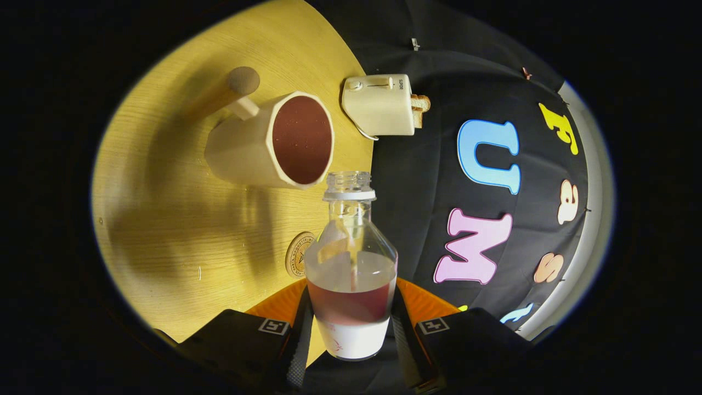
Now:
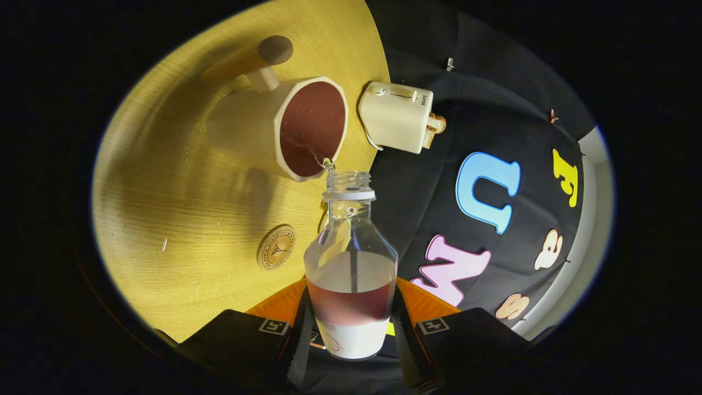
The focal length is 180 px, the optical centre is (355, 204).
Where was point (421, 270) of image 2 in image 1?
[447, 247]
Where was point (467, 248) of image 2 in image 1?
[487, 216]
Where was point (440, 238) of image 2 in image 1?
[457, 211]
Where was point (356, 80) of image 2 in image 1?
[331, 81]
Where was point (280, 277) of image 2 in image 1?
hidden
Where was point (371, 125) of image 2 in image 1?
[359, 119]
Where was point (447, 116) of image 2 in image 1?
[429, 93]
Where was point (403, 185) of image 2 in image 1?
[408, 168]
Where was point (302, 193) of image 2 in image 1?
[312, 200]
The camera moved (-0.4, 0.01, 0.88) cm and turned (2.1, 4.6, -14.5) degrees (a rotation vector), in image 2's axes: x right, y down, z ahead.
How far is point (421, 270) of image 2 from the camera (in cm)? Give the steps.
Same point in image 1: (447, 247)
Lens distortion: too large to triangulate
Depth by eye ≈ 59.9 cm
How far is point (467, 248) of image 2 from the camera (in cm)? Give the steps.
Same point in image 1: (487, 216)
Lens distortion: too large to triangulate
Depth by eye ≈ 56.1 cm
